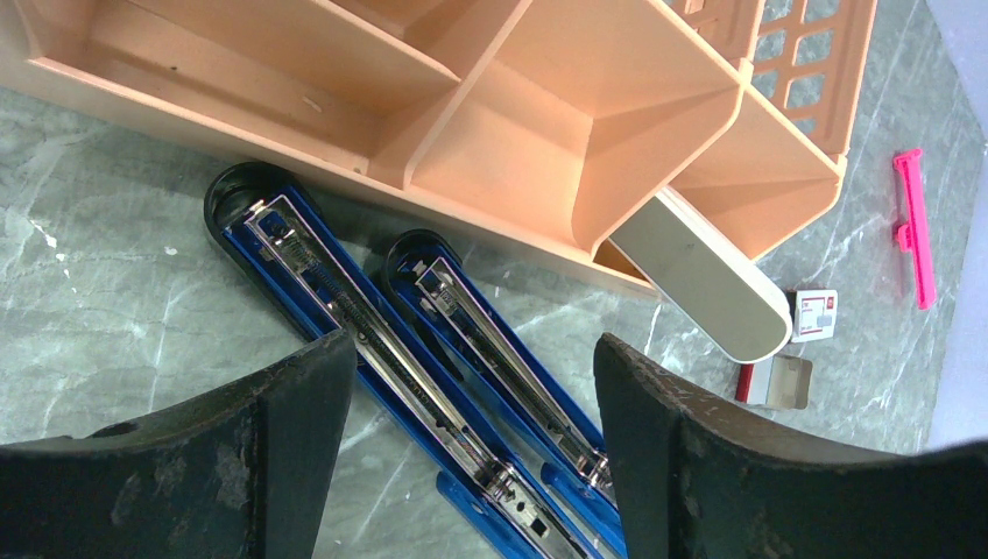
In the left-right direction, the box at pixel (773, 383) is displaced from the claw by 0.200m right.
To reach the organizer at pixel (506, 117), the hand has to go right.
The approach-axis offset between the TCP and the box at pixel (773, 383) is 0.086m.
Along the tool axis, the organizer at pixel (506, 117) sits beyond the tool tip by 0.079m.
